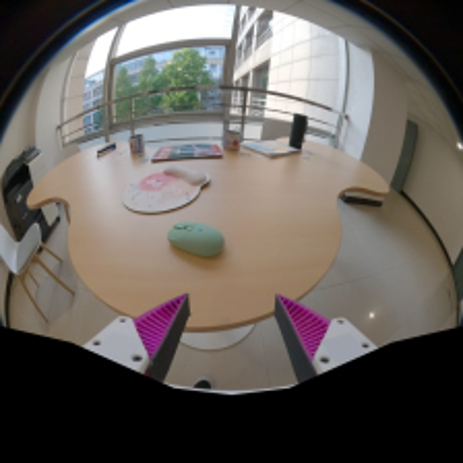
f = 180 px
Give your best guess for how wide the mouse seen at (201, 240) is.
5.2 cm

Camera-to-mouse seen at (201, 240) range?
28.9 cm

